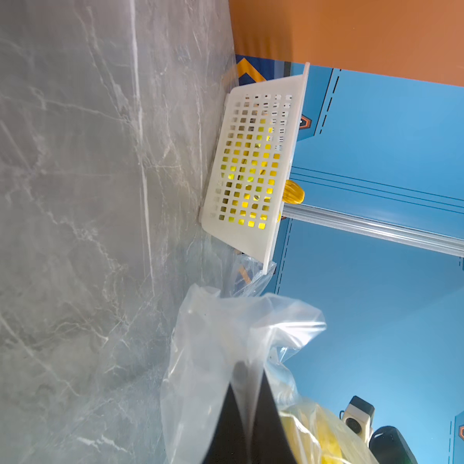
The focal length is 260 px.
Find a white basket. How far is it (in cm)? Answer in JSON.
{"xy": [241, 210], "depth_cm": 33.1}
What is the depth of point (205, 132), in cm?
32.2
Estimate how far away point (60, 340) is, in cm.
15.5
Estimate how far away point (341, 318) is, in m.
0.88
